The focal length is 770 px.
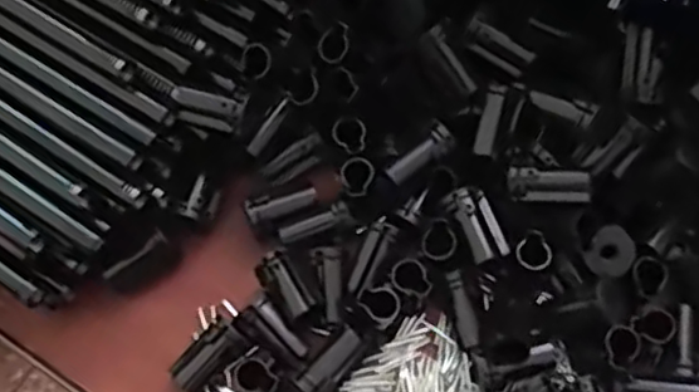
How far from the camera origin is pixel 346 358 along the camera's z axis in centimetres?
34.5

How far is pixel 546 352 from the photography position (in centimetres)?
33.2

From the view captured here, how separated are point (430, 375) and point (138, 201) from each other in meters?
0.154

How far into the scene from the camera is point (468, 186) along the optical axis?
0.344m

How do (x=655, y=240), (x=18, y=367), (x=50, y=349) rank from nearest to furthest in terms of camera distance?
(x=655, y=240) < (x=50, y=349) < (x=18, y=367)

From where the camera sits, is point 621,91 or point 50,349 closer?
point 621,91

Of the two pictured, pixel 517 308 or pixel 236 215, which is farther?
pixel 236 215

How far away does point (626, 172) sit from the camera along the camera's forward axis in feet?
1.142

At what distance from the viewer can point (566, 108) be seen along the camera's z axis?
338 millimetres

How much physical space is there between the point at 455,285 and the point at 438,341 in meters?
0.030

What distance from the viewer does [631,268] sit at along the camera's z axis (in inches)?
12.97

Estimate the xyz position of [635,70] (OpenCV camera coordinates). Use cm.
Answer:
(12.5, -5.5, 33.2)

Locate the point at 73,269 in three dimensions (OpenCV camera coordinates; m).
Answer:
(-0.129, 0.034, 0.363)

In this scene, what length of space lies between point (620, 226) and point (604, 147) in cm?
3.7

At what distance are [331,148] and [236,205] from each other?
54 mm

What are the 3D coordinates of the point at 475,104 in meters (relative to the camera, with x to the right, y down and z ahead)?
(0.058, -0.042, 0.353)

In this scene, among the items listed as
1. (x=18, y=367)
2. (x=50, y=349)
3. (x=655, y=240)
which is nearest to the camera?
(x=655, y=240)

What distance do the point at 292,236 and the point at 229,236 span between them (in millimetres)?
34

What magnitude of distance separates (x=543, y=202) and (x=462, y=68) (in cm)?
7.1

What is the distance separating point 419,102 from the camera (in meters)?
0.366

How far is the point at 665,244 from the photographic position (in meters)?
0.332

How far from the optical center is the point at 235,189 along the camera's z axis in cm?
37.9

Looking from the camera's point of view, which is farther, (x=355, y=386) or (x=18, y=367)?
(x=18, y=367)
